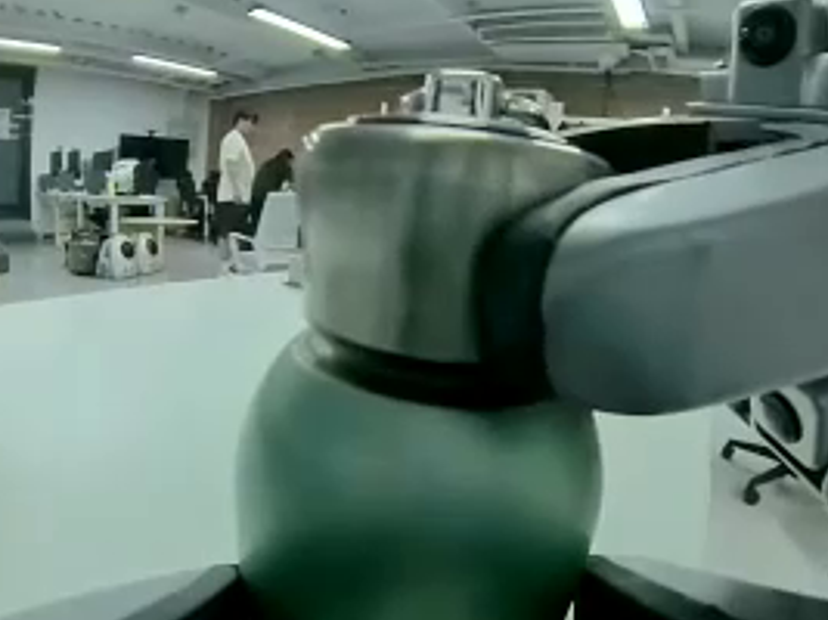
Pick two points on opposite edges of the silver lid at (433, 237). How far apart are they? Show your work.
Real size ≈ 3.8 cm
Edges: (404, 356), (464, 115)
Size in the image = √((464 − 404)² + (356 − 115)²) = 248 px
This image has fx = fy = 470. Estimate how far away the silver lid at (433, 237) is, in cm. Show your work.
Distance = focal length × real size / size in the image = 470 × 3.8 / 248 = 7.2 cm
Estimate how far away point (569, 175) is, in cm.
6.5
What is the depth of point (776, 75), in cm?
8.9
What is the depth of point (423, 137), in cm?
6.3
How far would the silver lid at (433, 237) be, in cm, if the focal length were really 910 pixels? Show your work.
Distance = focal length × real size / size in the image = 910 × 3.8 / 248 = 13.9 cm
